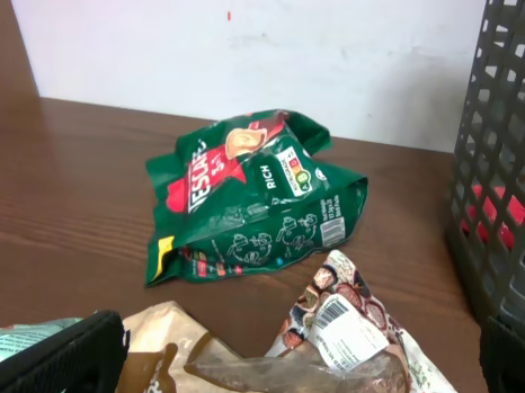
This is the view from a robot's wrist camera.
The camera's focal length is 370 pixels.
how much further does the gripper need to advance to be level with the brown packet at (170, 339)
Roughly is fine. 4 inches
how much do we translate the arm in the plane normal to the approach direction to target the brown packet at (170, 339)
Roughly is fine. left 3 inches, then down 4 inches
Need to know: does aligning with the green pack at (260, 206) require a leftward move of the jaws? yes
What is the separation between the fingertips and the patterned packet at (340, 332)? Roughly is fine. 6 inches
the depth at the green pack at (260, 206)? Roughly is fine. 12 inches
